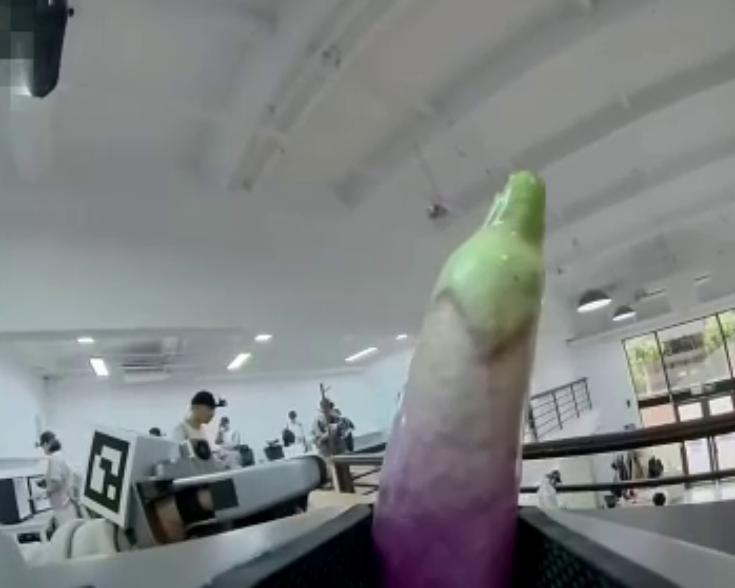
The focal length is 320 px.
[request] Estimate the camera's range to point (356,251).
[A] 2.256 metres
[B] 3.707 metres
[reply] [B] 3.707 metres
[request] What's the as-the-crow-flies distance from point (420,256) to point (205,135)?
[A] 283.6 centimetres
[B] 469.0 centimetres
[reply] [A] 283.6 centimetres
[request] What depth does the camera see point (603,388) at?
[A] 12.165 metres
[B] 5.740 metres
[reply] [B] 5.740 metres
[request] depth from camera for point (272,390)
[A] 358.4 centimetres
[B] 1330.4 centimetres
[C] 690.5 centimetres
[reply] [C] 690.5 centimetres
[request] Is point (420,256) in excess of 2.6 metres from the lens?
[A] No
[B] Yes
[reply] [B] Yes
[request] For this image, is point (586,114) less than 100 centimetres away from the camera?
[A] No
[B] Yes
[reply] [A] No
